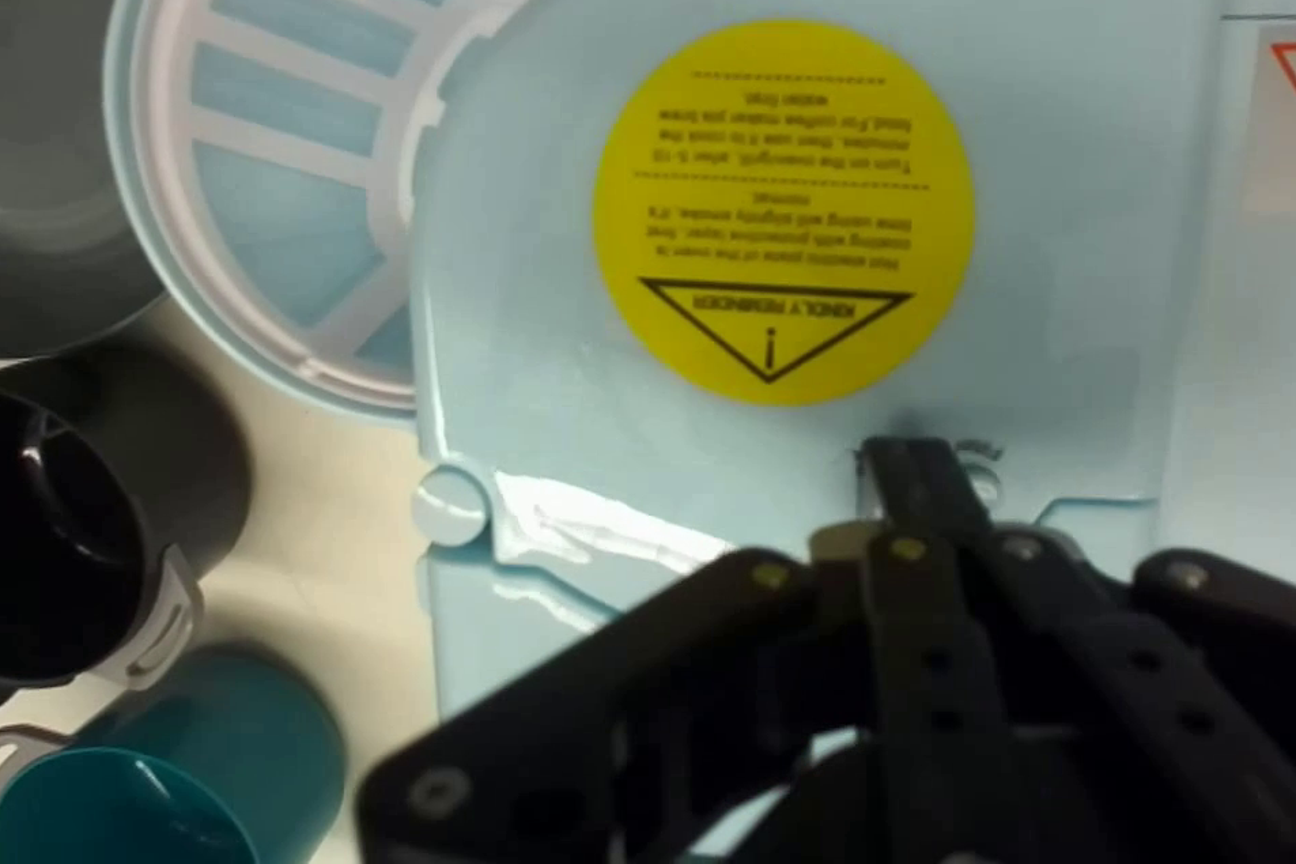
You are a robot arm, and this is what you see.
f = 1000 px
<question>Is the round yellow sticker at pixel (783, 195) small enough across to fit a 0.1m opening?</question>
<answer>yes</answer>
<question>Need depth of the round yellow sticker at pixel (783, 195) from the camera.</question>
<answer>That's 171mm.</answer>
